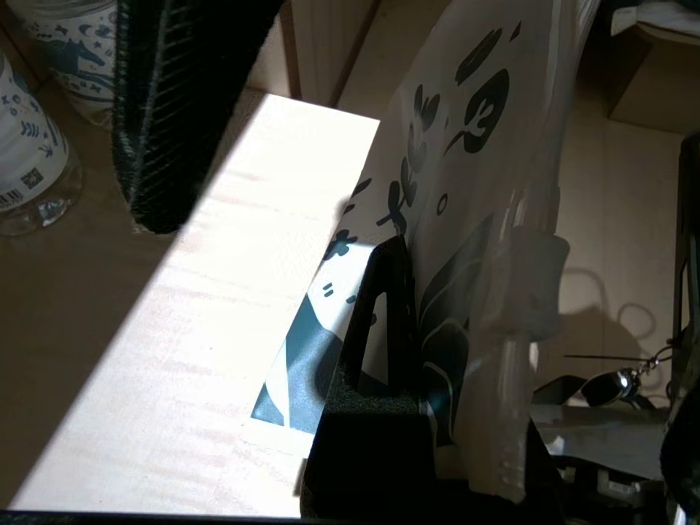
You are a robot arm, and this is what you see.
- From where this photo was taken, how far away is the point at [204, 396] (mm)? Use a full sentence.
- Relative to the camera, the point at [204, 396] sits at a depth of 224mm.
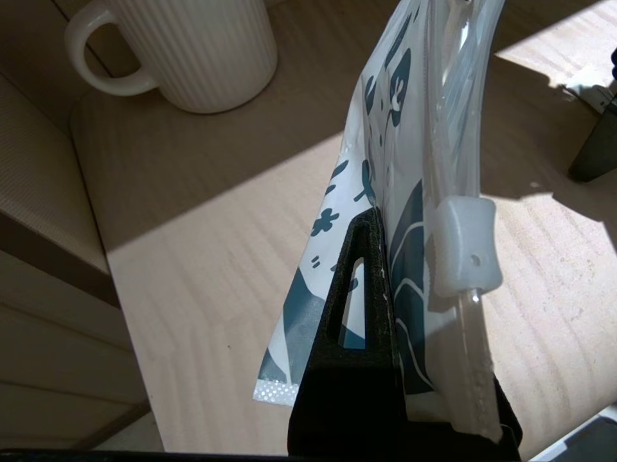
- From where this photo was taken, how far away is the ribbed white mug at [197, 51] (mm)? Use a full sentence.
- Relative to the camera, the ribbed white mug at [197, 51] sits at a depth of 257mm.
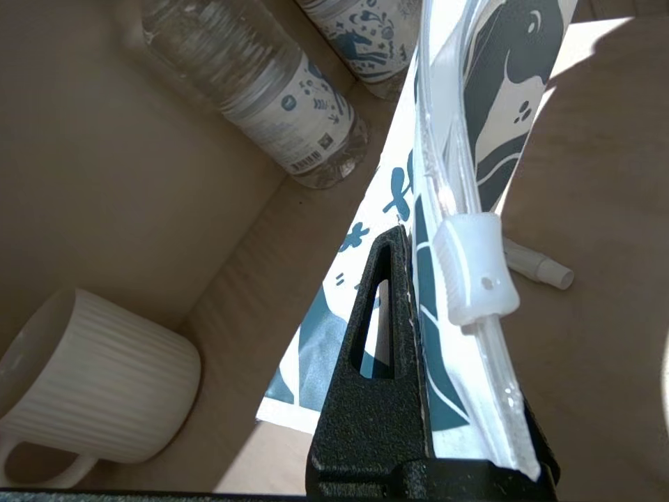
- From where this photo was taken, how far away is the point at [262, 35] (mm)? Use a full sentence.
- Relative to the camera, the point at [262, 35] sits at a depth of 278mm.
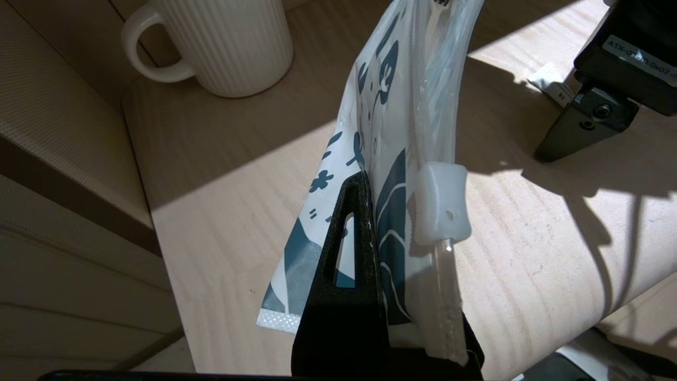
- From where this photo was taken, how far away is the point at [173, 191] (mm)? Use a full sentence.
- Relative to the camera, the point at [173, 191] sits at a depth of 265mm.
